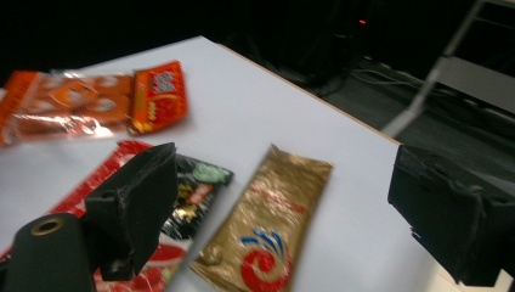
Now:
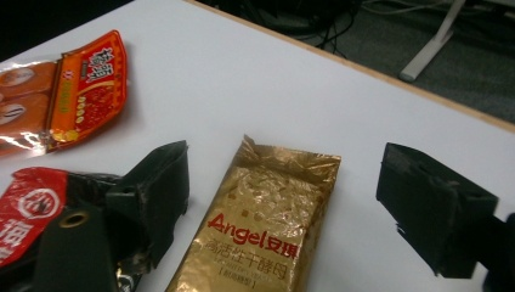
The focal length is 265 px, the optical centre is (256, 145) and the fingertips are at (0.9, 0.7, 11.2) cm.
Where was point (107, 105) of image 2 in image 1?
[172, 111]
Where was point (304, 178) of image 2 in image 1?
[310, 173]
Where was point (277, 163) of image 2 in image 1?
[291, 164]
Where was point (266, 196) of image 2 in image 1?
[286, 179]
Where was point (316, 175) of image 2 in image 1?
[317, 174]
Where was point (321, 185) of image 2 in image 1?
[321, 178]
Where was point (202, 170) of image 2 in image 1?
[239, 160]
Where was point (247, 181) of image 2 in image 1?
[274, 169]
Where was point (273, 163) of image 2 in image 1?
[289, 163]
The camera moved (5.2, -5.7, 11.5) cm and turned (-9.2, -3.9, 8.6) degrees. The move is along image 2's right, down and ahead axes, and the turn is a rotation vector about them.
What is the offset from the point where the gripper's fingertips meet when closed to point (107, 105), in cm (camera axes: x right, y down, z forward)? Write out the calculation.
Same point in image 1: (172, 111)
Lens distortion: small
Without the rotation = (172, 111) rotated by (9.2, 3.9, -8.6) degrees = (182, 80)
Shift in x = 182 - 107 = 75 px
Pixels from centre = 182 - 256 = -74 px
Depth = (focal length * move right - pixels from centre * move ahead) / shift = (265 * 5.2 - (-74) * 11.5) / 75 = (1378 - (-851)) / 75 = 2229 / 75 = 29.7 cm
Right of the camera ~ -16.9 cm
Down from the camera ~ -4.5 cm
Offset = (right, down, depth) - fingertips = (-16.9, -4.5, 29.7) - (0.9, 0.7, 11.2) = (-17.8, -5.2, 18.5) cm
Between the fingers? no
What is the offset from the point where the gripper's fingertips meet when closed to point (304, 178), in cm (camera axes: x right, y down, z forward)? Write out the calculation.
Same point in image 1: (310, 173)
Lens distortion: small
Without the rotation = (310, 173) rotated by (9.2, 3.9, -8.6) degrees = (329, 121)
Shift in y = 121 - 178 = -57 px
Pixels from centre = 121 - 145 = -24 px
Depth = (focal length * move down - pixels from centre * move ahead) / shift = (265 * (-5.7) - (-24) * 11.5) / (-57) = (-1510.5 - (-276)) / (-57) = -1234.5 / (-57) = 21.7 cm
Right of the camera = (x - centre x) * depth / focal length = (304 - 256) * 21.7 / 265 = 3.9 cm
Down from the camera = (y - centre y) * depth / focal length = (178 - 145) * 21.7 / 265 = 2.7 cm
Offset = (right, down, depth) - fingertips = (3.9, 2.7, 21.7) - (0.9, 0.7, 11.2) = (3.0, 2.0, 10.5) cm
Between the fingers? no
